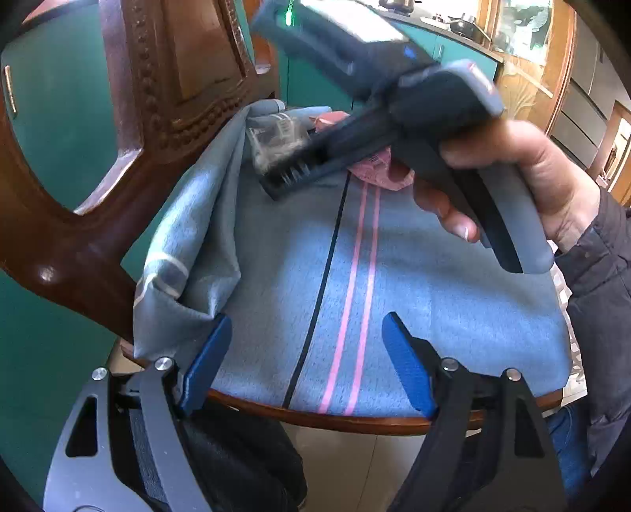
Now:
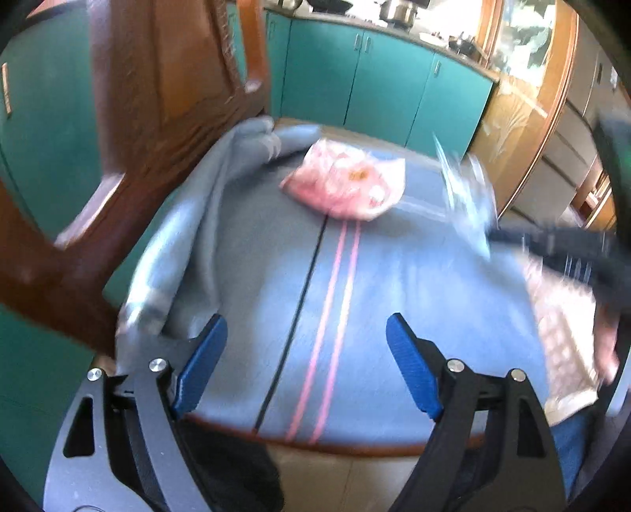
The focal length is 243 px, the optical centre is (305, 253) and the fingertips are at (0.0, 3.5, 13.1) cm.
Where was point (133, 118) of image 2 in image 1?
[148, 94]
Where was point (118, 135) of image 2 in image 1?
[135, 108]
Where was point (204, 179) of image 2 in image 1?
[222, 150]
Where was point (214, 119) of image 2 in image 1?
[227, 100]
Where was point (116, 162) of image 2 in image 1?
[134, 134]
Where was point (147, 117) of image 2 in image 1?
[162, 93]
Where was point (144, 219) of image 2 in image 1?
[161, 192]
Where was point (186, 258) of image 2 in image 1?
[205, 227]
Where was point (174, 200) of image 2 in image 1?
[191, 171]
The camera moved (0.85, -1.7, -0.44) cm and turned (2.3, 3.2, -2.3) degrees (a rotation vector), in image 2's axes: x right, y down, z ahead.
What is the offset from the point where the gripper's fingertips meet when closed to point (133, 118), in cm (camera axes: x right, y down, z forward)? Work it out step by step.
Same point in image 1: (148, 94)
Lens distortion: too large to triangulate
Depth ≈ 12.2 cm
Right of the camera ≈ -12.5 cm
Down from the camera ≈ -9.8 cm
Offset = (right, down, depth) − fingertips = (-12.5, -9.8, 12.2) − (0.0, 3.5, 13.1) = (-12.5, -13.3, -0.9) cm
Between the fingers? no
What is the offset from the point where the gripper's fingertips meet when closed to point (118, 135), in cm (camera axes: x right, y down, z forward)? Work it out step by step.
Same point in image 1: (135, 108)
Lens distortion: too large to triangulate
Depth ≈ 12.2 cm
Right of the camera ≈ -13.8 cm
Down from the camera ≈ -8.7 cm
Offset = (right, down, depth) − fingertips = (-13.8, -8.7, 12.2) − (0.0, 3.5, 13.1) = (-13.8, -12.2, -0.9) cm
Between the fingers? no
